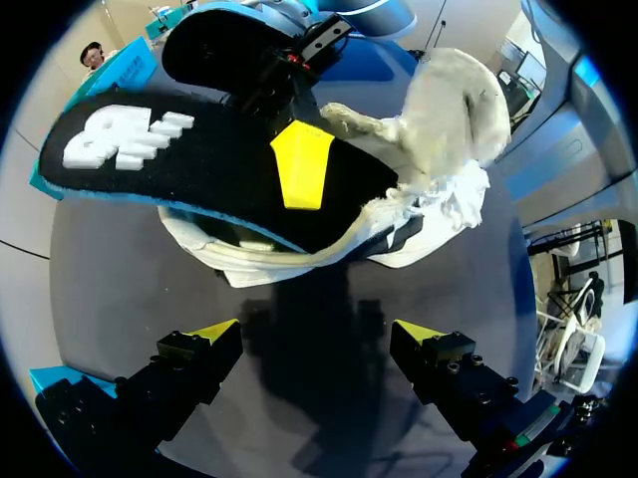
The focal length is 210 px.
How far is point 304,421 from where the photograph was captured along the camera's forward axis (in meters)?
0.159

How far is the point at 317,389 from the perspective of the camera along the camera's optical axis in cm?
16.9

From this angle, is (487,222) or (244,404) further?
(487,222)

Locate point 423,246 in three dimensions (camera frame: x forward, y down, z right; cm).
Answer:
(16.9, 0.2, 9.3)

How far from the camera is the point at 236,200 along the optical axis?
78 millimetres

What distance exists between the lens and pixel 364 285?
19.3 centimetres

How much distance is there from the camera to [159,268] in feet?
0.619

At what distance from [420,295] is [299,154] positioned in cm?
17.9

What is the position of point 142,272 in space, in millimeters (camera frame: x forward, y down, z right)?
(186, 34, -209)

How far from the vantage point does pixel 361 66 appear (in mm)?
275

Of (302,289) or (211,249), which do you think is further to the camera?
(302,289)

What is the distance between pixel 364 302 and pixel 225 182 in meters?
0.161

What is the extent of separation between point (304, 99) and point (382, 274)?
0.537 ft

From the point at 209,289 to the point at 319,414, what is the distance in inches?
6.70

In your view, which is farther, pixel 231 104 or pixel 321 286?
pixel 321 286

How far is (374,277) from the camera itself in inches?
7.68

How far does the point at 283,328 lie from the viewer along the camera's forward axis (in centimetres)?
18.2
